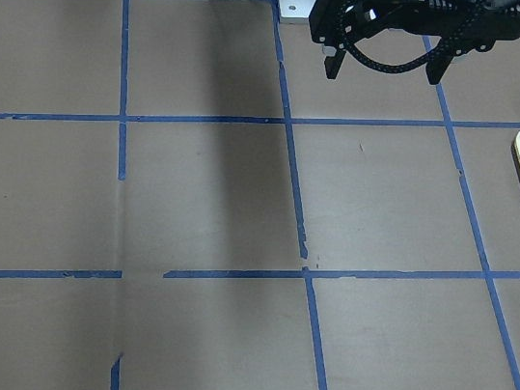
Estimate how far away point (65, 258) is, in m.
0.859
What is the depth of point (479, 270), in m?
0.873
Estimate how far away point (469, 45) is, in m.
0.564
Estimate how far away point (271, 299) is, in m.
0.841
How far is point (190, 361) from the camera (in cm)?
80.0
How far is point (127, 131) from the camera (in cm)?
95.6
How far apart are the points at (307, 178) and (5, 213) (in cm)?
41.4
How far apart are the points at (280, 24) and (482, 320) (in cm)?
52.5
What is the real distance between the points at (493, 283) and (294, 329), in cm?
27.2
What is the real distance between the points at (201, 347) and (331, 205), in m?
0.267
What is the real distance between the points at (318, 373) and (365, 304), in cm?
10.8
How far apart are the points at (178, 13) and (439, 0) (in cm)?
69.1
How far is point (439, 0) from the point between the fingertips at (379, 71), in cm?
17.8
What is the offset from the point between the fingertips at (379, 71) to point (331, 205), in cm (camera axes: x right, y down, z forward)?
3.0, 13.3, 31.2
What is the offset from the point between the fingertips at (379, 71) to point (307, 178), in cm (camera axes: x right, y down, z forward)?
0.2, 9.7, 33.7
